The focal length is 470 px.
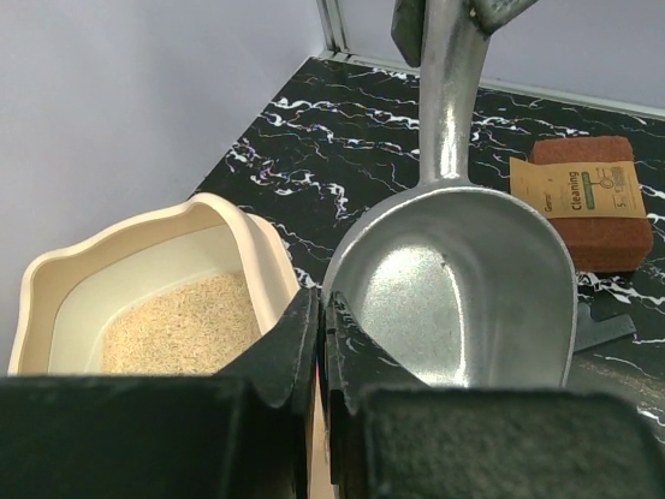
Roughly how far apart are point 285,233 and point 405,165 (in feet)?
0.615

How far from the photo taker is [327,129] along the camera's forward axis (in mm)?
709

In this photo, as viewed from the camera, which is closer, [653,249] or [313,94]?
[653,249]

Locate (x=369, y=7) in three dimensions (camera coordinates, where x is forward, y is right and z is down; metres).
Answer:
(0.763, 0.061, -0.398)

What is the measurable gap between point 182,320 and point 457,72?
497 millimetres

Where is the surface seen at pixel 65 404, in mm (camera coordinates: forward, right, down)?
(33, -19, 11)

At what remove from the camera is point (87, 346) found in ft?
1.789

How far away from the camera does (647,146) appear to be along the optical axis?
1.877 feet

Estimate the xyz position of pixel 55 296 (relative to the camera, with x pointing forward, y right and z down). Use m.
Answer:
(0.498, -0.298, 0.050)

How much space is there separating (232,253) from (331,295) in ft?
1.453

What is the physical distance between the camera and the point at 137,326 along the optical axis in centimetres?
56.9

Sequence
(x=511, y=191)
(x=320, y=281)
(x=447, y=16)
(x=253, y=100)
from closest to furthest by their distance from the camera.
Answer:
1. (x=447, y=16)
2. (x=511, y=191)
3. (x=320, y=281)
4. (x=253, y=100)

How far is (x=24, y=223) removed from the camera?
19.58 inches

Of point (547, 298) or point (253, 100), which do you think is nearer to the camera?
point (547, 298)

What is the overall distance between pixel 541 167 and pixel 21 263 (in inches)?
23.09

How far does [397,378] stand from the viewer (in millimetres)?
82

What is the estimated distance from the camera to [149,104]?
58.1 cm

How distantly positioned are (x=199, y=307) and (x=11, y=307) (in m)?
0.204

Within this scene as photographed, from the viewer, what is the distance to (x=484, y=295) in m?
0.167

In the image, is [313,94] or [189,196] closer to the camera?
[189,196]

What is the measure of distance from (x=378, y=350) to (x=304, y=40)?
80.3cm

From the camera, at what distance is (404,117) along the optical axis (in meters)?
0.687

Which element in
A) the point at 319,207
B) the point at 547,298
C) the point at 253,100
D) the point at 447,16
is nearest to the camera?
the point at 447,16
